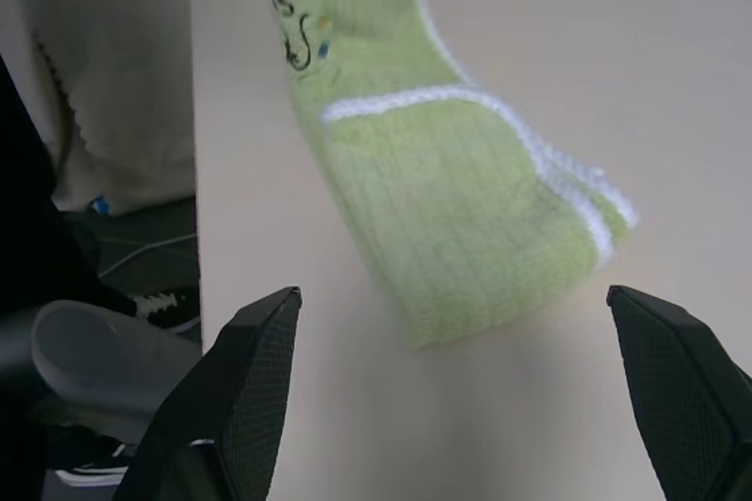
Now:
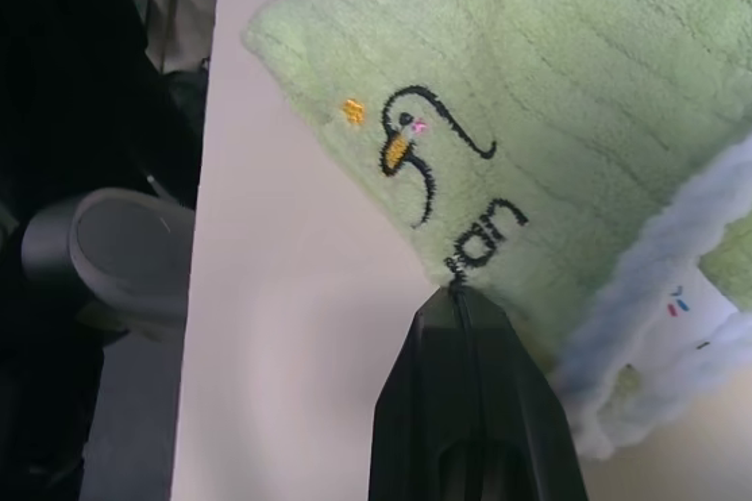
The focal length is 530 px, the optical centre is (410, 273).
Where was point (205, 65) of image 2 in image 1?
[95, 207]
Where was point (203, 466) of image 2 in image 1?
hidden
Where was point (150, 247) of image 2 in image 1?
[99, 347]
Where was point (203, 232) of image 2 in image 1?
[214, 286]
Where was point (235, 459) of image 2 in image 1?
hidden
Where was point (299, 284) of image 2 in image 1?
hidden
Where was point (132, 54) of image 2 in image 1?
[46, 194]
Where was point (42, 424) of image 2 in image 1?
out of view
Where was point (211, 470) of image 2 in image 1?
hidden
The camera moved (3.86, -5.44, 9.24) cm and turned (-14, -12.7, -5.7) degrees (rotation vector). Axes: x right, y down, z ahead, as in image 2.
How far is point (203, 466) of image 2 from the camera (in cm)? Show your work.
In image 1: hidden, so can't triangulate
Estimated depth ≈ 15.3 cm
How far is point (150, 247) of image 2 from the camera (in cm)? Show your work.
In image 1: (99, 347)
Lens distortion: small
Corrected for the turn = (99, 347) rotated by (14, 12.7, 5.7) degrees = (242, 193)
Parallax in x = 242 − 150 = 92 px
Pixels from centre = 242 − 410 = -168 px
Depth = (focal length × move right − pixels from centre × move ahead) ÷ parallax = (530 × 3.86 − (-168) × 9.24) ÷ 92 = (2045.8 − (-1552.32)) ÷ 92 = 3598.12 ÷ 92 = 39.1 cm
